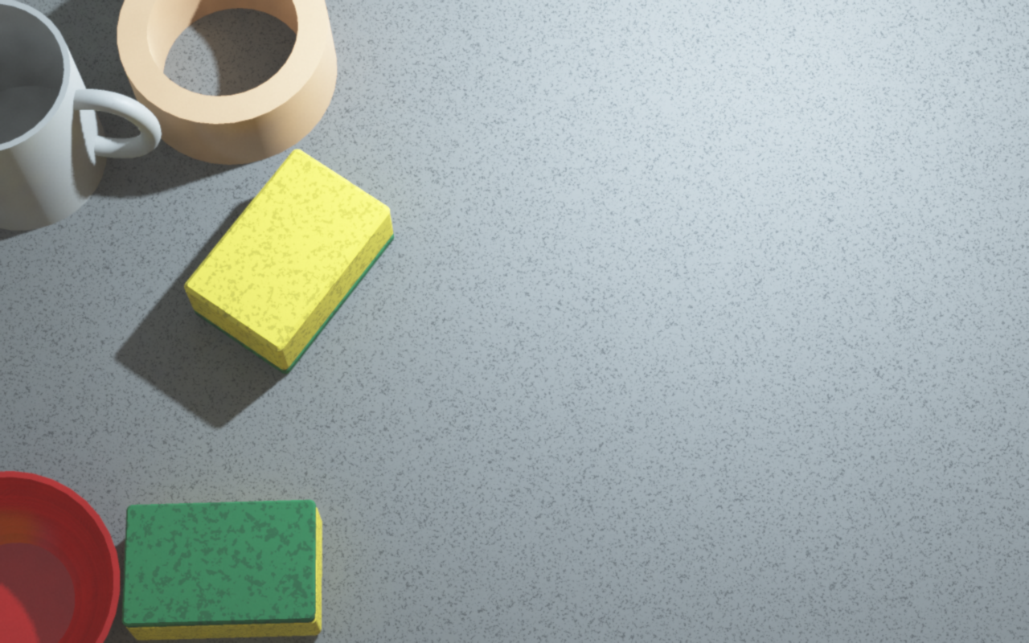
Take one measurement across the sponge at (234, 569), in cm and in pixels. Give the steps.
Real size ≈ 9.1 cm
Edges: (124, 572), (321, 567)
Apparent size = √((321 - 124)² + (572 - 567)²) = 197 px
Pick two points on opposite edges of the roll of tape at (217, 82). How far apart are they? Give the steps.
Real size ≈ 10.4 cm
Edges: (130, 82), (334, 82)
Apparent size = 334 - 130 = 204 px
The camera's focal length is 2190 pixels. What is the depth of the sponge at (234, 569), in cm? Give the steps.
Depth = focal length · real size / apparent size = 2190 · 9.1 / 197 = 101.2 cm
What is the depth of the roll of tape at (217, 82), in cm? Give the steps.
Depth = focal length · real size / apparent size = 2190 · 10.4 / 204 = 111.6 cm
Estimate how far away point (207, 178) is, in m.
1.12
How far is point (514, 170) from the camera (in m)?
1.12
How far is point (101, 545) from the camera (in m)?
1.02
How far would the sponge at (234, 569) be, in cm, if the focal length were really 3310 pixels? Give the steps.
Depth = focal length · real size / apparent size = 3310 · 9.1 / 197 = 152.9 cm
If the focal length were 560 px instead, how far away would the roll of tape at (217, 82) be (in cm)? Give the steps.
Depth = focal length · real size / apparent size = 560 · 10.4 / 204 = 28.5 cm
